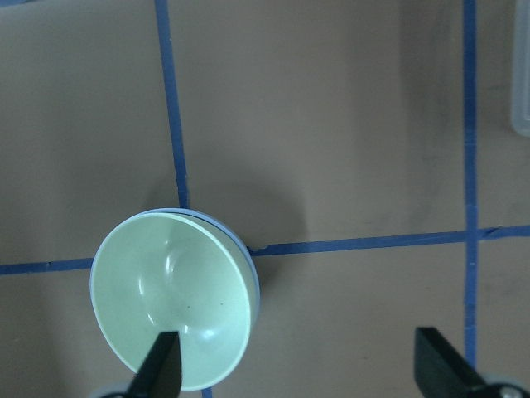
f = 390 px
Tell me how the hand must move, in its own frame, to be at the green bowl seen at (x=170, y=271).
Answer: Left by 106 mm, down by 35 mm, forward by 208 mm.
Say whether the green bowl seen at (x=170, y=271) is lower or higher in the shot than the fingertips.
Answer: Higher.
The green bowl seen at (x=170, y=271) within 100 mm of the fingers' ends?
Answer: No.
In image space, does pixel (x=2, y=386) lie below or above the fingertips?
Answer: Below.
